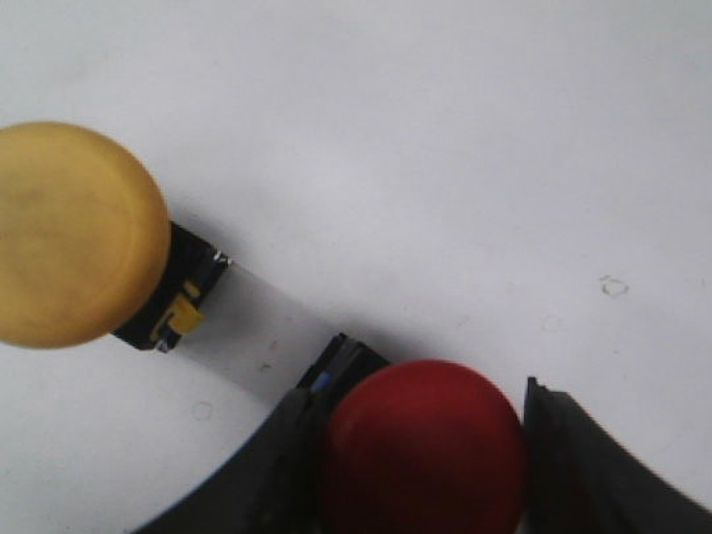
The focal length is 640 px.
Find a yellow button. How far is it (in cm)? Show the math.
Pixel: (83, 211)
Endpoints: (84, 129), (84, 341)
Size in the image = 341 - 129 = 212 px
True size ≈ 3.6 cm
Distance from the camera = focal length × true size / size in the image = 640 × 3.6 / 212 = 10.9 cm
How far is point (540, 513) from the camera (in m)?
0.112
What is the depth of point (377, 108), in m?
0.196
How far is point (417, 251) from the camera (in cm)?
19.5
